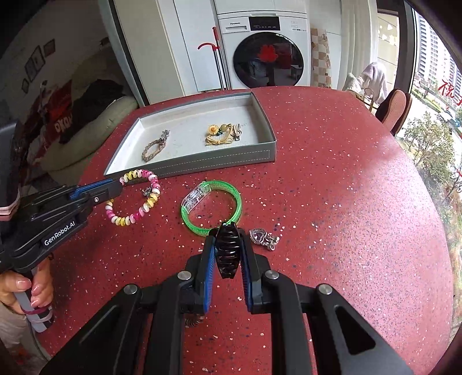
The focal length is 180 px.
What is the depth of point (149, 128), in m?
0.402
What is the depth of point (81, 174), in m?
1.001
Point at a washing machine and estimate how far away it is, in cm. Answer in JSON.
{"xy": [267, 48], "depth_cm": 86.0}
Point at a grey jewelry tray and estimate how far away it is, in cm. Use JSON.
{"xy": [186, 130], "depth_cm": 34.7}
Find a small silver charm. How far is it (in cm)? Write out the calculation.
Position in the image: (259, 236)
Endpoints: (249, 231), (276, 244)
Size in the image = √((276 - 249)² + (244 - 231)²) = 30 px
Actual size ≈ 3.3 cm
Depth = focal length × actual size / size in the image = 180 × 3.3 / 30 = 19.8 cm
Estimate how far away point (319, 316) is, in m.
0.050
